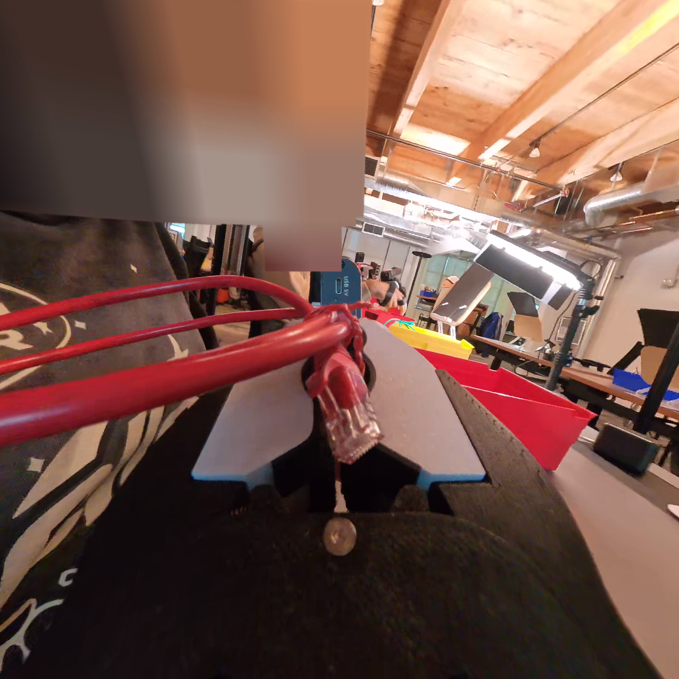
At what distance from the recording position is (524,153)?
13.904 ft

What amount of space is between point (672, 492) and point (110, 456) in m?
0.755

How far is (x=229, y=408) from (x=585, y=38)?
4.041 metres

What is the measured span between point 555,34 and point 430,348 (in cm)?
344.2

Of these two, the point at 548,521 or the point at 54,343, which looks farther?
the point at 54,343

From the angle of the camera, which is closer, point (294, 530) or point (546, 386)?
point (294, 530)

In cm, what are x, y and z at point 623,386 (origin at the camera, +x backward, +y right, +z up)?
(-190.3, 188.3, -31.8)

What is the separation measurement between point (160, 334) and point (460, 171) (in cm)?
554.2

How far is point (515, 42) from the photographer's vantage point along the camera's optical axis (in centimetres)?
263.0

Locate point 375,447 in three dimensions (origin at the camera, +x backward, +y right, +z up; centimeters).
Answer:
(-6.9, 0.9, -2.6)

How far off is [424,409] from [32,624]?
0.203 metres

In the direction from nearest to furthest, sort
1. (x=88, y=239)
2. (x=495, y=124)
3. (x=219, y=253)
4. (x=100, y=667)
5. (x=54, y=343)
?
(x=100, y=667)
(x=54, y=343)
(x=88, y=239)
(x=219, y=253)
(x=495, y=124)

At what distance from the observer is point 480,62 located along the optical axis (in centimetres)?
292.0

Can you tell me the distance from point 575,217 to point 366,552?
21.027 feet

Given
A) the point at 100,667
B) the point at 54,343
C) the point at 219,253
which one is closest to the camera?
the point at 100,667

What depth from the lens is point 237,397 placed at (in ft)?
0.273

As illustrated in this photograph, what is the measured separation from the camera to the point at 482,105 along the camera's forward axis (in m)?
3.494

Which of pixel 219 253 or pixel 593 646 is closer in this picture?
pixel 593 646

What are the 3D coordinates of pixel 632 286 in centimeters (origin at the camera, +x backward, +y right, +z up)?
(-459.8, 468.1, 83.6)

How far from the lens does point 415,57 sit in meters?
3.064

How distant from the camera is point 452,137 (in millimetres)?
4254

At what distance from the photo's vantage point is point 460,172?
4.582m

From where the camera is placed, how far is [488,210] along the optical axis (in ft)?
15.305
